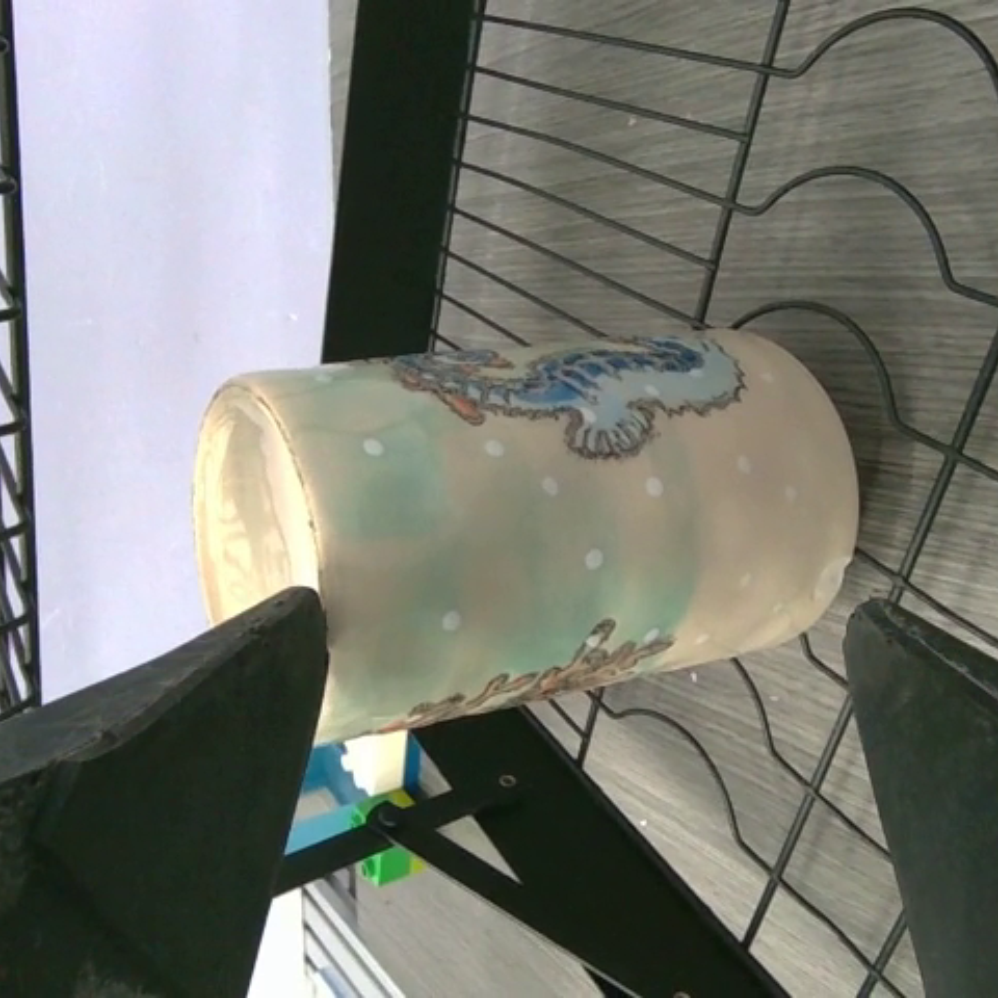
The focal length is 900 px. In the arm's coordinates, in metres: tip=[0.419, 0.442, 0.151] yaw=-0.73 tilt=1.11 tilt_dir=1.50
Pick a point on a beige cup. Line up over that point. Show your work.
Beige cup: at (560, 514)
Spot straight below the gripper: (941, 558)
Error right in the picture: about -0.018 m
Error up in the picture: about 0.016 m
Picture right, in the arm's axes = (cos(yaw), sin(yaw)) = (cos(-0.73), sin(-0.73)) = (0.745, -0.667)
Picture up, in the arm's axes = (-sin(yaw), cos(yaw)) = (0.667, 0.745)
Move = error right * picture right + error up * picture up = -0.018 * (0.745, -0.667) + 0.016 * (0.667, 0.745) = (-0.003, 0.024) m
Target = tip + move = (0.419, 0.442) + (-0.003, 0.024) = (0.416, 0.466) m
Distance to move = sqrt((-0.003)^2 + 0.024^2) = 0.024 m
Already lined up (within 0.02 m)? 0.024 >= 0.02, so no
